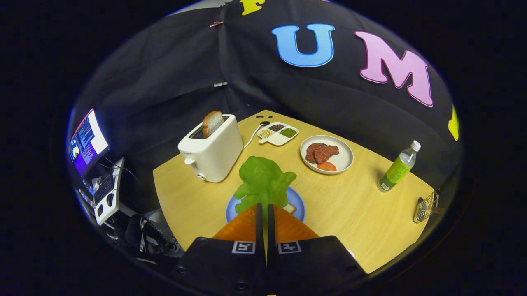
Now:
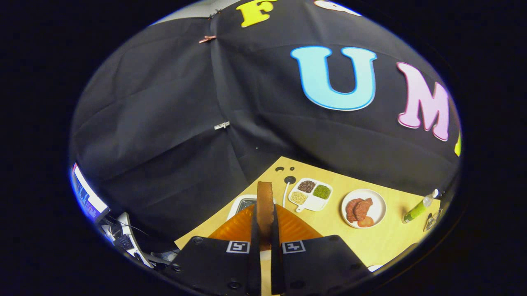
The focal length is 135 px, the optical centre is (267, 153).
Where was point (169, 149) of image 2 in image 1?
[173, 100]
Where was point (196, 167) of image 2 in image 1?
[193, 117]
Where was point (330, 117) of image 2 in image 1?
[300, 73]
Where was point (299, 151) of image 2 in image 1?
[281, 106]
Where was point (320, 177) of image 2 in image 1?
[292, 124]
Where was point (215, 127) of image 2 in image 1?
[214, 85]
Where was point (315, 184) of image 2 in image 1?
[284, 126]
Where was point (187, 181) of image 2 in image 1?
[183, 128]
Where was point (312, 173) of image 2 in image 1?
[285, 120]
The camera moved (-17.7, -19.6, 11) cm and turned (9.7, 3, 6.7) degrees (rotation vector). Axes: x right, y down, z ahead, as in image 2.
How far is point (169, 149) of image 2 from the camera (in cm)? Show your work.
In image 1: (173, 100)
Lens distortion: too large to triangulate
Depth ≈ 62.9 cm
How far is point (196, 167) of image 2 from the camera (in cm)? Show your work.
In image 1: (193, 117)
Lens distortion: too large to triangulate
Depth ≈ 78.9 cm
